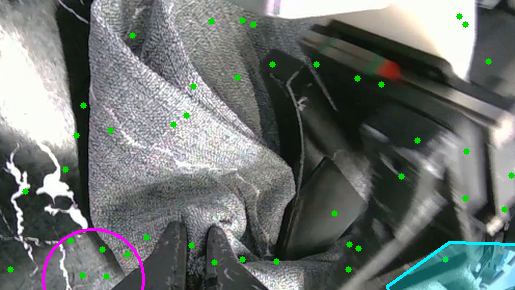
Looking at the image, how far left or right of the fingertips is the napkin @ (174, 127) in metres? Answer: 0.009m left
